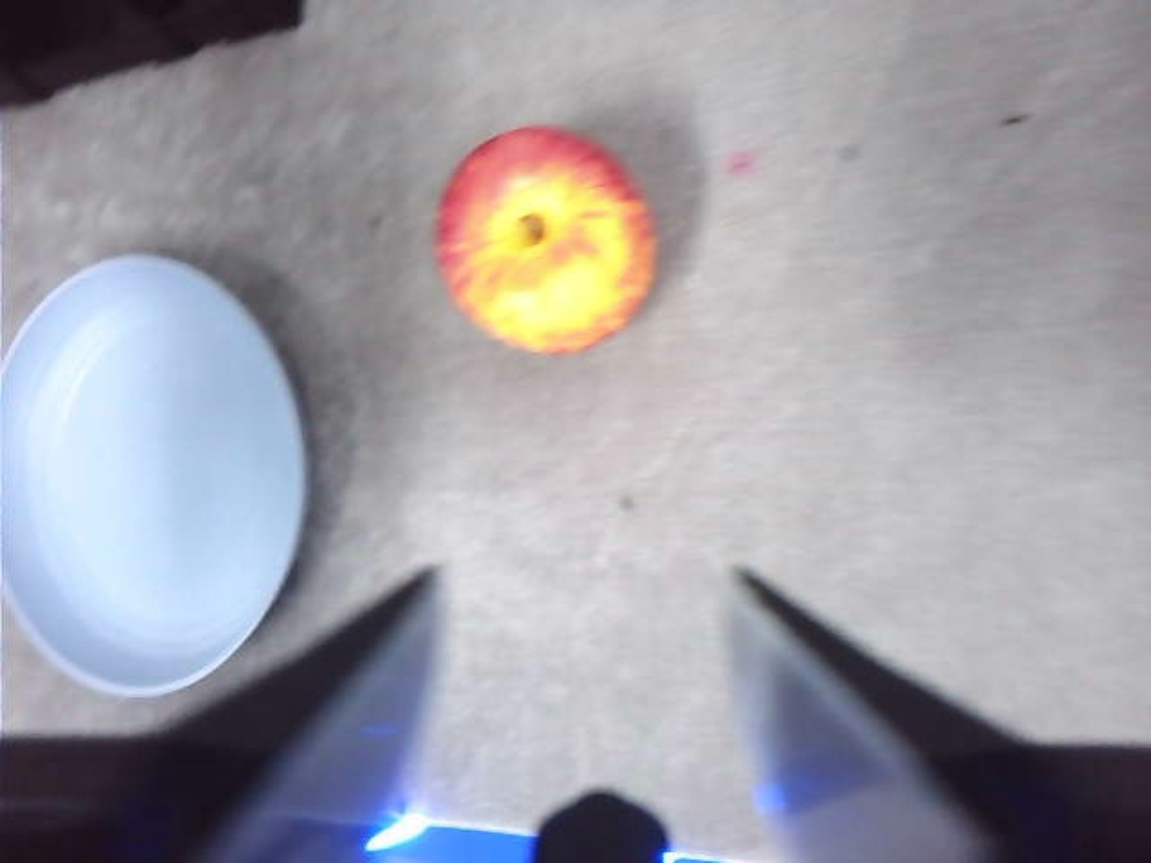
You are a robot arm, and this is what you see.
What gripper opening do I need for the apple? About 7.1 centimeters.
